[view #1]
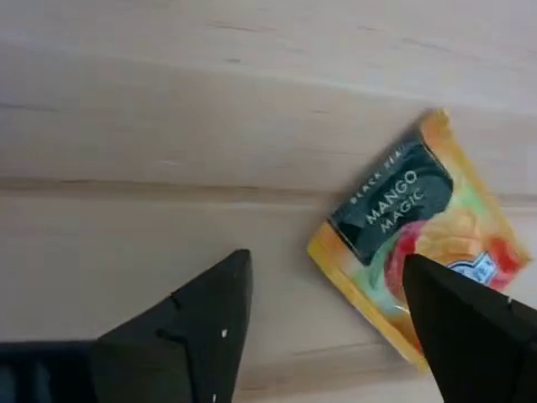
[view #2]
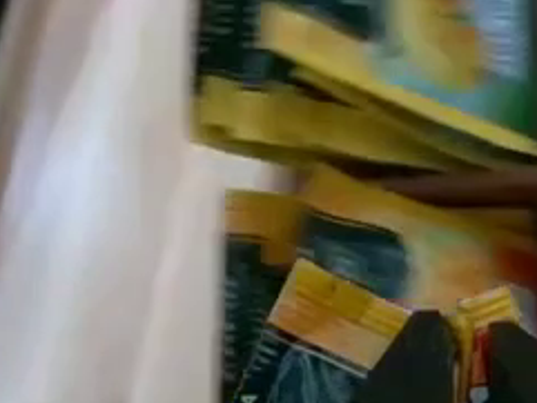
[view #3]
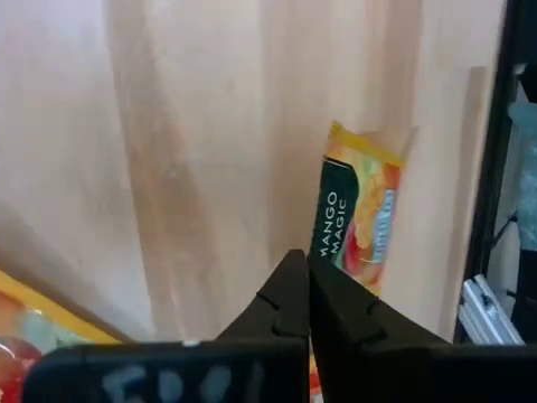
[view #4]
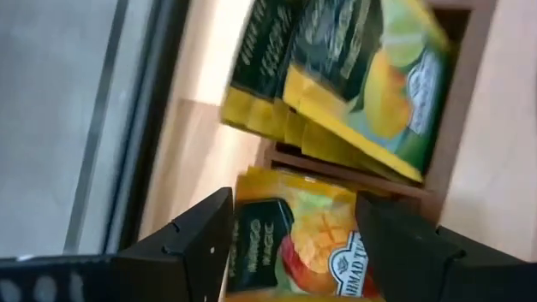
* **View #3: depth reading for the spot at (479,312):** 0.229 m
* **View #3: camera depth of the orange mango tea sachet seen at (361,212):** 0.160 m
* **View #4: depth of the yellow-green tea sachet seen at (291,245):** 0.105 m
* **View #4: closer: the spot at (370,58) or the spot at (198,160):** the spot at (370,58)
